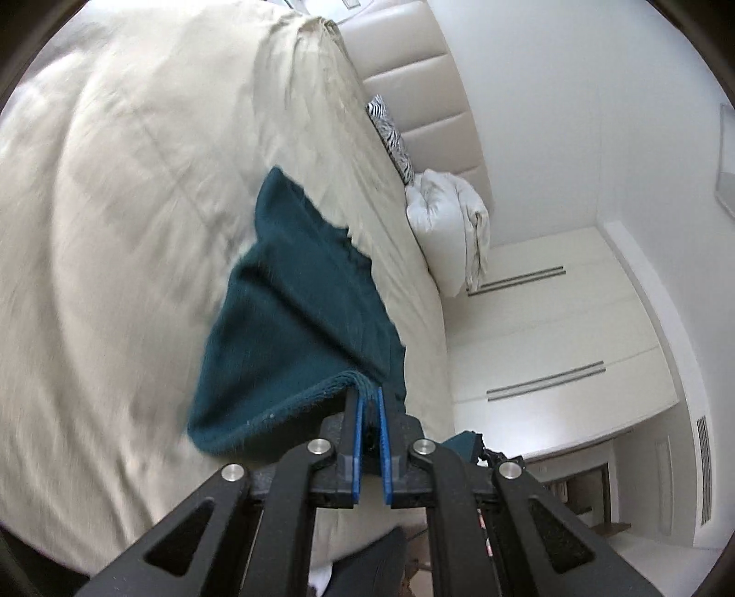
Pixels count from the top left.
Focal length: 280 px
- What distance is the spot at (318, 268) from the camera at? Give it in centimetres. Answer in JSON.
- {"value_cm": 36}
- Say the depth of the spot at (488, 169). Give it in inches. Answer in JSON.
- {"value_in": 72}
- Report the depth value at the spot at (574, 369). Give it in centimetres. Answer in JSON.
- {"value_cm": 166}
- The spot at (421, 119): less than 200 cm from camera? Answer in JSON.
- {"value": true}
